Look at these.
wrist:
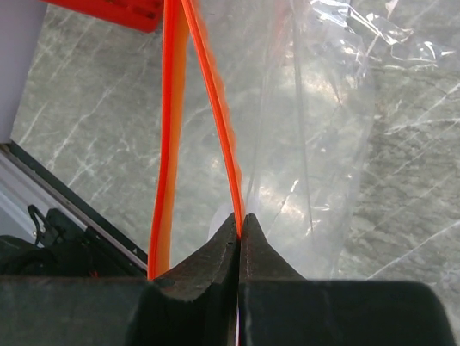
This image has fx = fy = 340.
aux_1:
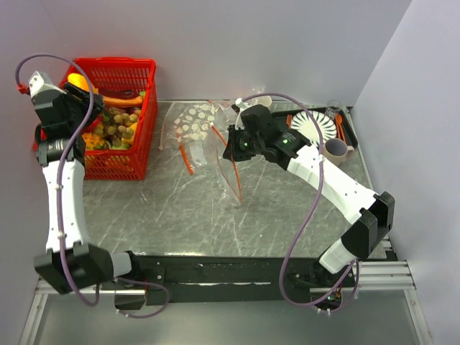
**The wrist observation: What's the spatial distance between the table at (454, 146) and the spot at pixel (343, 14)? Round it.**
I get 7 inches.

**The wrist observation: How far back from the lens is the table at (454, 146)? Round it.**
12 inches from the camera.

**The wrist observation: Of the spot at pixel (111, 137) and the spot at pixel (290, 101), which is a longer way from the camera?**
The more distant is the spot at pixel (111, 137).

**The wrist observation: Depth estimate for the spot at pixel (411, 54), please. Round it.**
Somewhere near 13 inches.

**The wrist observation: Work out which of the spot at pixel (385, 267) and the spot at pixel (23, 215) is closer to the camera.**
Should be the spot at pixel (385, 267).

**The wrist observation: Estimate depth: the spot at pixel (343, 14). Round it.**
Its depth is about 14 inches.

